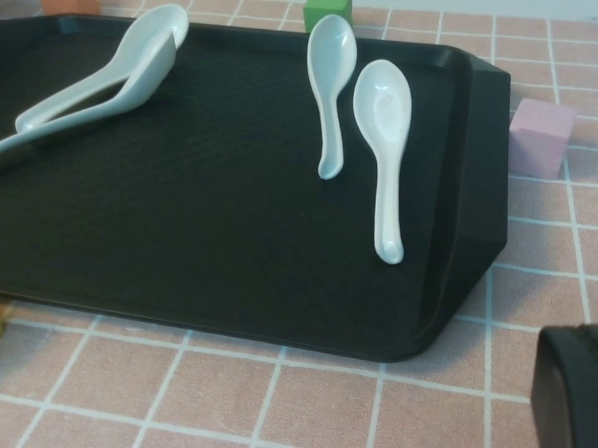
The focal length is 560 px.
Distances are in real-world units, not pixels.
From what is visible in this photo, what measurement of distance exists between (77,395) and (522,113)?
0.29m

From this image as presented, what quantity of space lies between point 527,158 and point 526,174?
0.01 meters

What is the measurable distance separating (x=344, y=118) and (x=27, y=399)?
261 millimetres

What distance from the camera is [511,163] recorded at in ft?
1.15

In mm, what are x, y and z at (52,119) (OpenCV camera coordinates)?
(-170, -72, 413)

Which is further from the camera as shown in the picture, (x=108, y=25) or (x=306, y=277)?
(x=108, y=25)

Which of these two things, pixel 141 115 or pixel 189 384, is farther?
pixel 141 115

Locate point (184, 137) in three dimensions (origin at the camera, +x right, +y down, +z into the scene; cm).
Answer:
(-7.9, -6.1, 40.5)

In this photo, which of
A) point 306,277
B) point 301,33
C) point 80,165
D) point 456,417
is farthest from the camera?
point 301,33

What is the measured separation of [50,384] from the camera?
0.27 metres

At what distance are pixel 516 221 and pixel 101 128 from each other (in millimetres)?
291

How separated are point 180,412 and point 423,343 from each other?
11.3 cm

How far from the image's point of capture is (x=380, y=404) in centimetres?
25.1

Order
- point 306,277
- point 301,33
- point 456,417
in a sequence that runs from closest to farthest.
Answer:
point 456,417, point 306,277, point 301,33

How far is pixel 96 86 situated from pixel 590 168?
13.95 inches

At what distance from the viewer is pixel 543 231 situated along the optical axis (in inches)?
12.50

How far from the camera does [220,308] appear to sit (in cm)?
29.5

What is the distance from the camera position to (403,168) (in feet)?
1.19

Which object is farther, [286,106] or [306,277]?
[286,106]

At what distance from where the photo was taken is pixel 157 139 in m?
0.40

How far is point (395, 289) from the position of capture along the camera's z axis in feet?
0.97

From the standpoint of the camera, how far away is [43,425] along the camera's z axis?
260 mm

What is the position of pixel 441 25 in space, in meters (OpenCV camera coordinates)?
(0.127, -0.178, 0.502)
